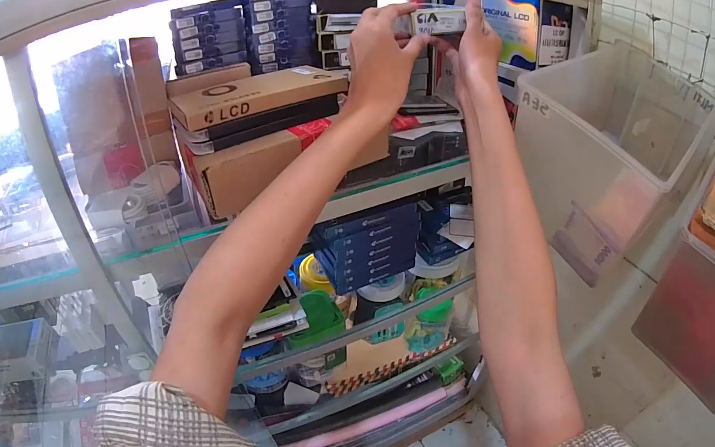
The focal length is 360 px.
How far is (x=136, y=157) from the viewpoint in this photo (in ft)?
1.138

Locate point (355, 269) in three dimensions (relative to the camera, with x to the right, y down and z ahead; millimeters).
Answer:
(-2, 66, 520)

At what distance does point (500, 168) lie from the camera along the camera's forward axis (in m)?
0.292

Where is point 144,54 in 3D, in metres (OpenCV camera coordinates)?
(-0.222, -0.175, 0.299)

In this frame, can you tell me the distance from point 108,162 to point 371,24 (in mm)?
319

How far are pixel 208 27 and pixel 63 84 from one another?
0.600 feet

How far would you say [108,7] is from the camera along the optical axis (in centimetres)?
14.3

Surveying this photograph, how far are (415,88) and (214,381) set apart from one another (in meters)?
0.528

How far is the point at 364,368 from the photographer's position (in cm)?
80.0

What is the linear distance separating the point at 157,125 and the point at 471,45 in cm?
34.8

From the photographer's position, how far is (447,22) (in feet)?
1.097

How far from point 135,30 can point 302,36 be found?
218 millimetres

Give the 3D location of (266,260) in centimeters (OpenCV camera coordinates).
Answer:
(-6.3, 2.7, 24.7)

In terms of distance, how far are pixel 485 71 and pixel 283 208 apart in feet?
0.731

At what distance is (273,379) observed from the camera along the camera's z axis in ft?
1.977

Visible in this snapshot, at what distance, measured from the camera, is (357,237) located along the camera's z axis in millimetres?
490

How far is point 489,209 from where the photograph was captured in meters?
0.293

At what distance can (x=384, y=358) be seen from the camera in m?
0.831
